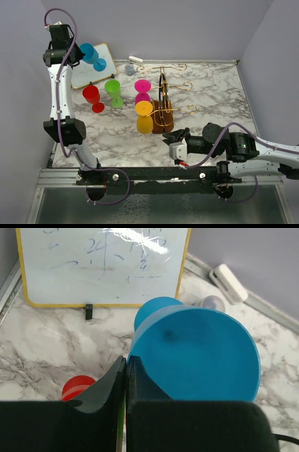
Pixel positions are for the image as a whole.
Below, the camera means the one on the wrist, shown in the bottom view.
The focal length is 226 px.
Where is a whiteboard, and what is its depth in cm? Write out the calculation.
Pixel: (102, 250)
Endpoints: (18, 250), (187, 250)
Size in the image = 187 - 18 = 169 px
Actual size ≈ 30.2 cm
Distance = focal length * actual size / size in the image = 226 * 30.2 / 169 = 40.4 cm
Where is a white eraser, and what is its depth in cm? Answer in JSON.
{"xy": [227, 283], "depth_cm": 53.2}
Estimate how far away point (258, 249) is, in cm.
44.6
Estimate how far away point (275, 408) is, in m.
0.577
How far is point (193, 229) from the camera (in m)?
0.472
